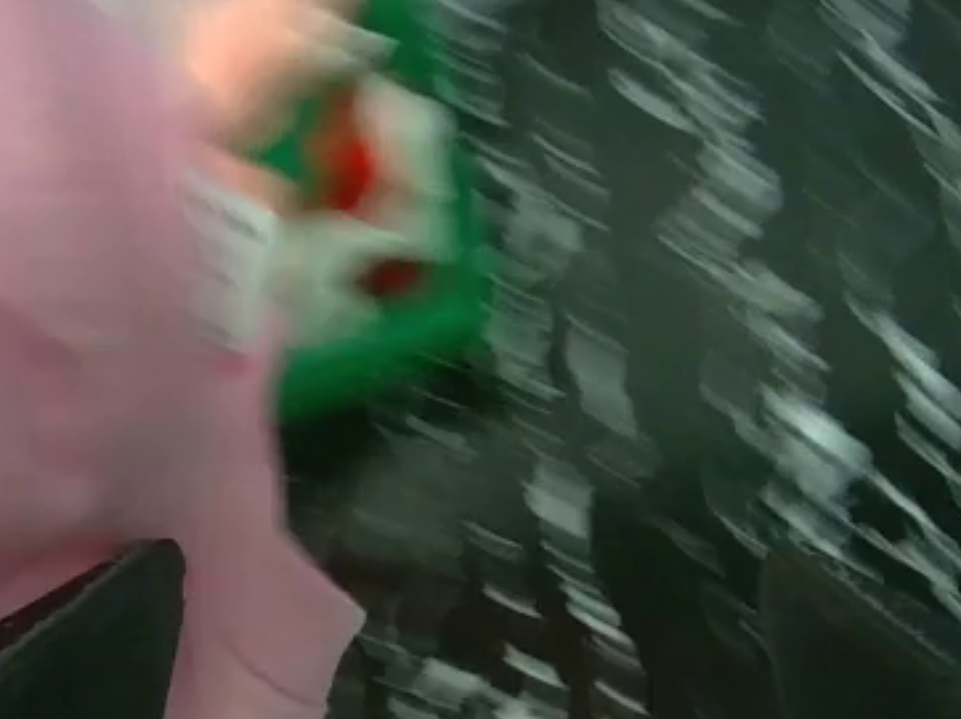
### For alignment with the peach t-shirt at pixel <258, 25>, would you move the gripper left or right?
left

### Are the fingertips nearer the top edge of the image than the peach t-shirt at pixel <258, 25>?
no

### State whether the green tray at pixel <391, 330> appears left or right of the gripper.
left

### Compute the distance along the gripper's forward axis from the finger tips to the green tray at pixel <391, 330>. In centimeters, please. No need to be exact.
29 centimeters

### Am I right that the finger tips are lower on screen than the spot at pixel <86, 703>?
no

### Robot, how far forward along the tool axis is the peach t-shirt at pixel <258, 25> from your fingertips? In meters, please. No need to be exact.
0.40 meters

